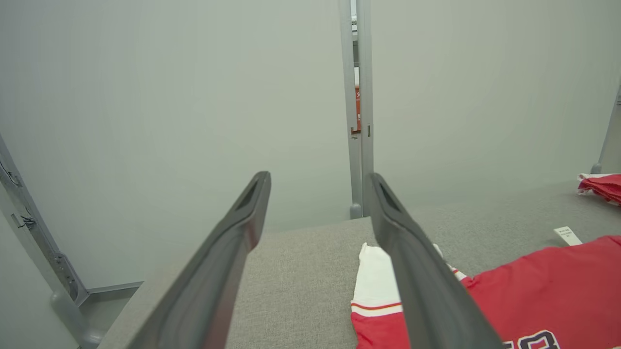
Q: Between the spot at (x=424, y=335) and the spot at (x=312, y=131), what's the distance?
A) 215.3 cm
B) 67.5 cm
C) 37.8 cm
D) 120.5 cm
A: B
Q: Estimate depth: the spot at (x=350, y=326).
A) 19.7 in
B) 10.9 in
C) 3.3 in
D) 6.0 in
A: B
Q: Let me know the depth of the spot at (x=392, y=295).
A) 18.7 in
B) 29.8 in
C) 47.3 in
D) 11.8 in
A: D
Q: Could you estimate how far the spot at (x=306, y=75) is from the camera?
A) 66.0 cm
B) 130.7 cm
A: A
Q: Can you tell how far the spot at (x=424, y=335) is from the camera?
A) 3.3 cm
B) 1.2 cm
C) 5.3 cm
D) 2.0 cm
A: C
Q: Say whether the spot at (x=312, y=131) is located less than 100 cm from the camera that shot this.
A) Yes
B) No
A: A
